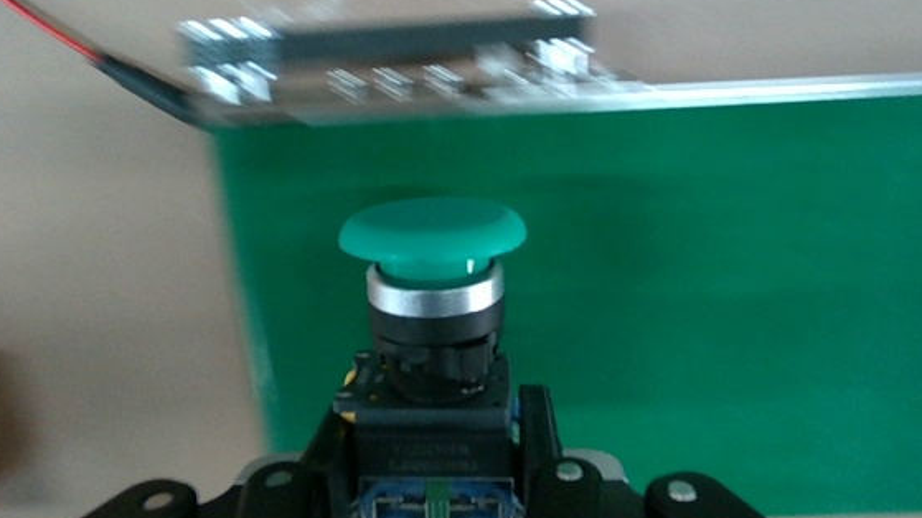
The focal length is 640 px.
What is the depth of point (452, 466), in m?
0.133
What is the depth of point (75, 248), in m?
0.273
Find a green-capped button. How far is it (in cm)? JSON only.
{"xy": [429, 240], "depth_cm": 14.0}
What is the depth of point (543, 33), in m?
0.207
